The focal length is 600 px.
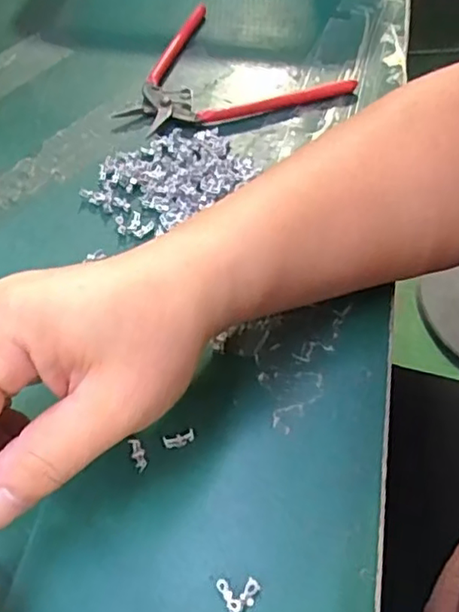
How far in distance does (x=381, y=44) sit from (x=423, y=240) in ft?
0.742

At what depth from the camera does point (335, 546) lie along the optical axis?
0.227 meters

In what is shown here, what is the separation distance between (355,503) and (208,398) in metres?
0.073

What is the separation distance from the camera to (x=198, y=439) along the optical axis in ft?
0.828

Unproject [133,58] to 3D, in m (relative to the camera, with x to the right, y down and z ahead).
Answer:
(-0.069, -0.178, 0.420)

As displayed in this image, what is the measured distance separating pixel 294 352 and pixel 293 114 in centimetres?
16.8

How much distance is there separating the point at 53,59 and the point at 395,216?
28.7cm

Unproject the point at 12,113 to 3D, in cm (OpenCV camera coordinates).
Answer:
(-14.2, -12.6, 38.2)

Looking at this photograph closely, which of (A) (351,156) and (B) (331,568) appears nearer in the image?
(B) (331,568)

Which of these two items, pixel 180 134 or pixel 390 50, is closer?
pixel 180 134

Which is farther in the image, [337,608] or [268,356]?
[268,356]

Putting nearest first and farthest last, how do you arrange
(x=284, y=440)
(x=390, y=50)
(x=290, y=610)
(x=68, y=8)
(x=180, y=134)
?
(x=290, y=610) → (x=284, y=440) → (x=180, y=134) → (x=390, y=50) → (x=68, y=8)

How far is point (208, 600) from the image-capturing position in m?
0.217

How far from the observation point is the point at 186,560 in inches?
8.92

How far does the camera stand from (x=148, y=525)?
234mm

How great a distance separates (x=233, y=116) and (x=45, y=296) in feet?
0.744

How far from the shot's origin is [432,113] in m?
0.268

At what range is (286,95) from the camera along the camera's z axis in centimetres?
38.2

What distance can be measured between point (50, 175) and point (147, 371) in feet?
0.667

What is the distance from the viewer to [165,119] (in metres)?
0.366

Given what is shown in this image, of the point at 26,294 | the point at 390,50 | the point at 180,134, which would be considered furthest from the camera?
the point at 390,50

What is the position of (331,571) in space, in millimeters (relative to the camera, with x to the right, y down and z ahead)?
(36, 95, 222)

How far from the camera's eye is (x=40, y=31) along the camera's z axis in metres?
0.447
